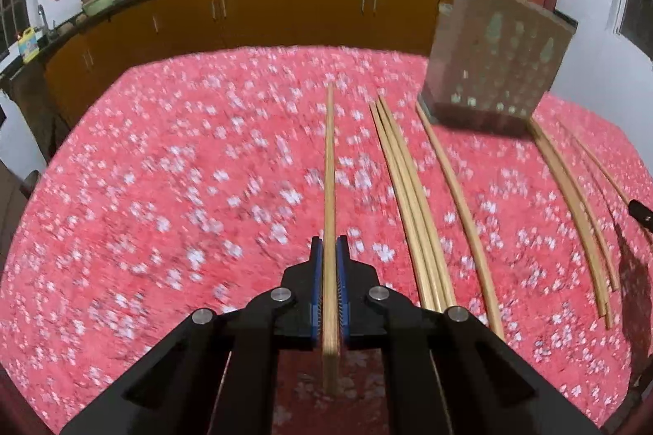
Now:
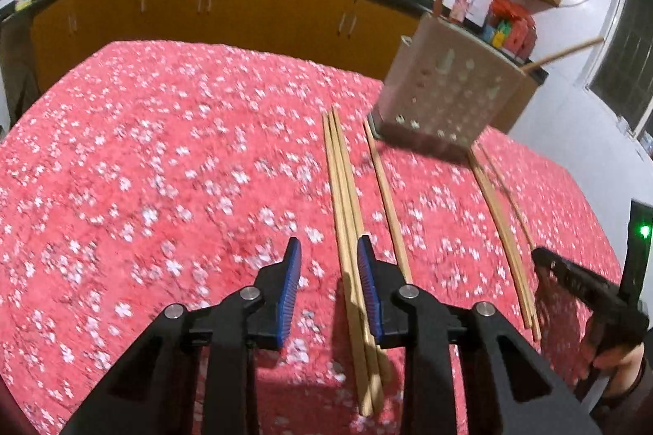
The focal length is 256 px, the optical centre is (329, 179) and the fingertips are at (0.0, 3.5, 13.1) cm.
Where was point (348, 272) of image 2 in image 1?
[425, 290]
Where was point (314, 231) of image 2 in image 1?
[384, 247]
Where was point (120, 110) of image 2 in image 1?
[146, 141]
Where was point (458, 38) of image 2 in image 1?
[502, 1]
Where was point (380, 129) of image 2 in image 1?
[435, 112]
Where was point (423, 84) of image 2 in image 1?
[474, 56]
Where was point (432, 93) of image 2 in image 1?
[485, 64]
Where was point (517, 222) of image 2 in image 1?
[585, 195]
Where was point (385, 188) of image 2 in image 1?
[453, 182]
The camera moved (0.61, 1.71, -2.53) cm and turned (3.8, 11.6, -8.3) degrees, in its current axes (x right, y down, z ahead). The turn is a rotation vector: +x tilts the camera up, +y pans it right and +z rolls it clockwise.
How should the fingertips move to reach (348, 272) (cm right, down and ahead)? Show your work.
In image 1: (425, 290)
Lens distortion: too large to triangulate
Depth ≈ 15.4 cm
Right of the camera ≈ 1.1 cm
Down from the camera ≈ 5.9 cm
Offset = (right, down, depth) − fingertips = (1.1, 5.9, 15.4) − (0.0, 3.5, 13.1) = (1.1, 2.4, 2.3) cm
Would the fingertips close on that exact spot? no
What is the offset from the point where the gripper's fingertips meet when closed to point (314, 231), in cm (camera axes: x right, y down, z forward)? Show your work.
In image 1: (384, 247)
Lens distortion: small
Without the rotation = (384, 247) rotated by (-3.8, -11.6, 8.3) degrees = (321, 268)
Shift in y = 268 − 231 = 37 px
Pixels from centre = 268 − 179 = 89 px
Depth = (focal length × move down − pixels from centre × move ahead) / shift = (256 × 1.71 − 89 × (-2.53)) / 37 = (437.76 − (-225.17)) / 37 = 662.93 / 37 = 17.9 cm
Right of the camera = (x − centre x) × depth / focal length = (314 − 329) × 17.9 / 256 = -1.0 cm
Down from the camera = (y − centre y) × depth / focal length = (231 − 179) × 17.9 / 256 = 3.6 cm
Offset = (right, down, depth) − fingertips = (-1.0, 3.6, 17.9) − (0.0, 3.5, 13.1) = (-1.0, 0.1, 4.8) cm
Would the fingertips close on that exact spot? no
